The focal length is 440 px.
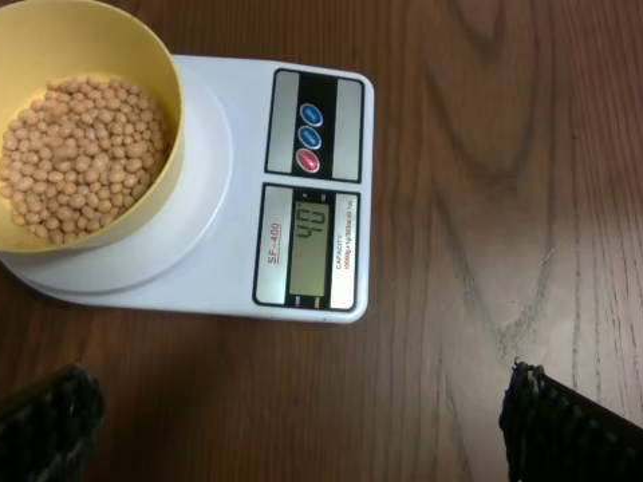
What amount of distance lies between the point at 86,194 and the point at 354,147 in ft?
0.48

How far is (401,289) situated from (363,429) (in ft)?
0.26

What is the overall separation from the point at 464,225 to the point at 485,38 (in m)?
0.14

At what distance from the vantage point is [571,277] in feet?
0.85

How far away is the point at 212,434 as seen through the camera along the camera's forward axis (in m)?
0.23

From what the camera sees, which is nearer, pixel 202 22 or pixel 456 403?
pixel 456 403

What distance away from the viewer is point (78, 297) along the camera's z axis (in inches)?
8.85

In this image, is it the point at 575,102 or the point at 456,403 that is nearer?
the point at 456,403

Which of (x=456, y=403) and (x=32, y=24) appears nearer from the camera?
(x=32, y=24)

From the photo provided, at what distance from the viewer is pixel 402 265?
0.26 metres

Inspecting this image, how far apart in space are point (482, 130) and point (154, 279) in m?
0.22

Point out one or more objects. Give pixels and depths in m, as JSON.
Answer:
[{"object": "display", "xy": [310, 230], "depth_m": 0.242}, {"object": "white scale", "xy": [316, 147], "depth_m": 0.254}]

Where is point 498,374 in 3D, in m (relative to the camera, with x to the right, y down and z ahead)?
(0.099, 0.074, 0.245)

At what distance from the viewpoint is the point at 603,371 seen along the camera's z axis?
24.7 centimetres

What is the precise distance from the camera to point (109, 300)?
0.738 feet

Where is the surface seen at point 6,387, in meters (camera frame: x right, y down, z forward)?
(-0.175, 0.081, 0.233)

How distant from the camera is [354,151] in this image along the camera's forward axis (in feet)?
0.84

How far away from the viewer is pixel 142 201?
176 mm
